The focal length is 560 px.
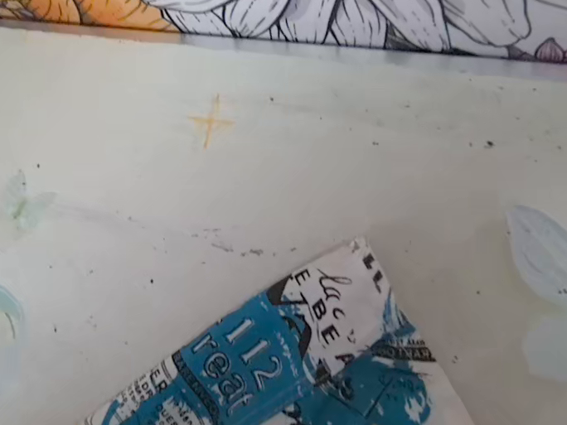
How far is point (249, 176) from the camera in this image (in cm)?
35.2

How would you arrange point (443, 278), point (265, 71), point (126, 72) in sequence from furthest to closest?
point (126, 72), point (265, 71), point (443, 278)

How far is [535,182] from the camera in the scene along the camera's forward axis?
12.10 inches

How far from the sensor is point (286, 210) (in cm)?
34.1

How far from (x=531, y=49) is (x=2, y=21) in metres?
0.403

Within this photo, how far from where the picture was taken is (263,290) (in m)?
0.324

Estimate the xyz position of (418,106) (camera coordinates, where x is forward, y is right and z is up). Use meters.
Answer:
(0.335, 0.080, 0.060)

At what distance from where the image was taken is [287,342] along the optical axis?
309 mm

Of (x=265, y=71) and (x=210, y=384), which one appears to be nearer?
(x=210, y=384)

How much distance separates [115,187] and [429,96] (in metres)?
0.212

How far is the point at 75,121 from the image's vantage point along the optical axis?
0.396 metres

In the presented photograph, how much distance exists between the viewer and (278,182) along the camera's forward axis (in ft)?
1.135

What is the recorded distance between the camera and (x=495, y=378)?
29.0 centimetres

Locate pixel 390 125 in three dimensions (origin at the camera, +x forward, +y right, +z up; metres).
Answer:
(0.336, 0.064, 0.049)

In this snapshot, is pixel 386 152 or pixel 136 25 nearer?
pixel 386 152

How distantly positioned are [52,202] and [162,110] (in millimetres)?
97

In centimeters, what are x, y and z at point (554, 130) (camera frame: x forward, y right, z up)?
(31.1, 15.0, 4.3)

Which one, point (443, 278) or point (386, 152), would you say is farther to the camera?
point (386, 152)

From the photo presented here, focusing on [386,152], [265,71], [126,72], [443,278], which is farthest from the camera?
[126,72]

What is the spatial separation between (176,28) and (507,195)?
25.7cm

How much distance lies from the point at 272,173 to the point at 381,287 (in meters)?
0.098

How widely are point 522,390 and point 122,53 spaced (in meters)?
0.327

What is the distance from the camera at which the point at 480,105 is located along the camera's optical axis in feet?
1.066
